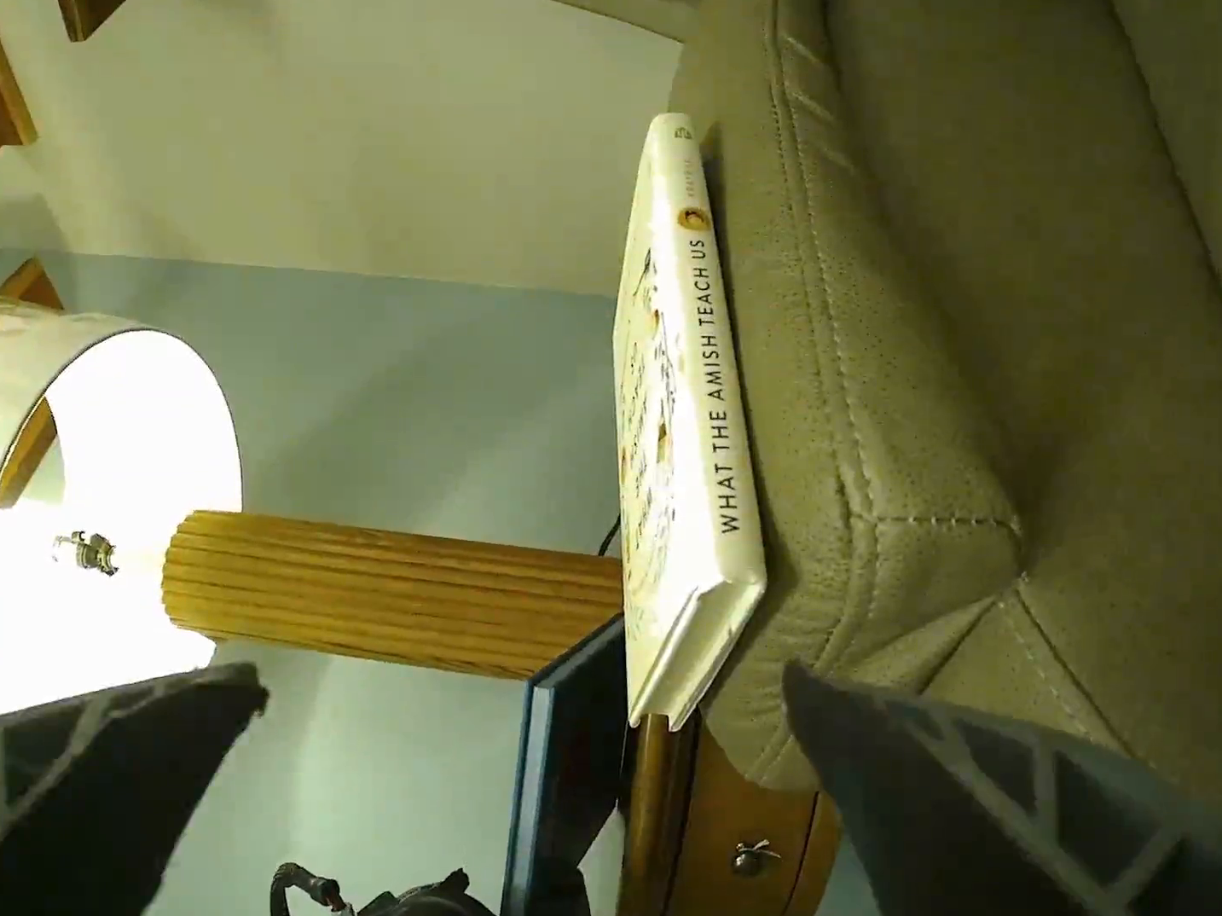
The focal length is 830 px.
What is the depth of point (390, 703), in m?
1.063
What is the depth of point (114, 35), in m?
1.247
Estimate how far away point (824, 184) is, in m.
0.249
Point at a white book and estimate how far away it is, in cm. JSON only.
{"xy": [691, 396], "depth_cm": 23.1}
